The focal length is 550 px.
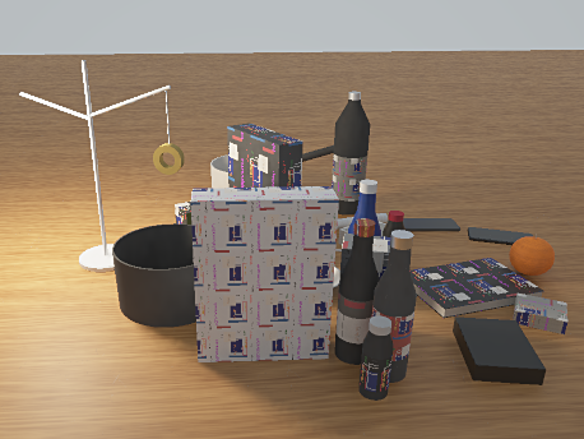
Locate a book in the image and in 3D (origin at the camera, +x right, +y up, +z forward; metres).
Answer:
[469, 286], at (0.340, -0.129, 1.086)

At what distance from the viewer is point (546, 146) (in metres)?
2.178

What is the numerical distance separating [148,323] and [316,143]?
4.394 ft

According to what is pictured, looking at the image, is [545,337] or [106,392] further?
[545,337]

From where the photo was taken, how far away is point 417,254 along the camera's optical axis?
1.256 meters

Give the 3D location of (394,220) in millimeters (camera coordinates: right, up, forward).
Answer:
(203, -1, 1115)

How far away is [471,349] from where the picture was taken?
0.878 meters

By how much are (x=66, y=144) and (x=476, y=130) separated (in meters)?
1.678

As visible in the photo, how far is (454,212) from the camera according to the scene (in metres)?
1.504

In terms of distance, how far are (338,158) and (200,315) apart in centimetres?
71.2

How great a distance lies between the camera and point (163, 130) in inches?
90.56

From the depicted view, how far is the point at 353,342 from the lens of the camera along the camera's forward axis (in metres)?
0.860

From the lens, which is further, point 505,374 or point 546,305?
point 546,305

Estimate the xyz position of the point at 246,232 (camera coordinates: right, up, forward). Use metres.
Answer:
(-0.065, -0.019, 0.785)

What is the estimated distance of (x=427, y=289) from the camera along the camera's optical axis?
42.16 inches

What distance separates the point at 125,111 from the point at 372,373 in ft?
7.287

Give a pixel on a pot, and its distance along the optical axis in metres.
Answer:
[156,287], 0.915 metres

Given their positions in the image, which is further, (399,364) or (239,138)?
(239,138)

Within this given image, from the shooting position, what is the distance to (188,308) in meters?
0.946

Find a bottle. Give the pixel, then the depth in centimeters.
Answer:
(350, 155), 140.2 centimeters

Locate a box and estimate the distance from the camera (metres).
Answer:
[497,351], 0.874 metres
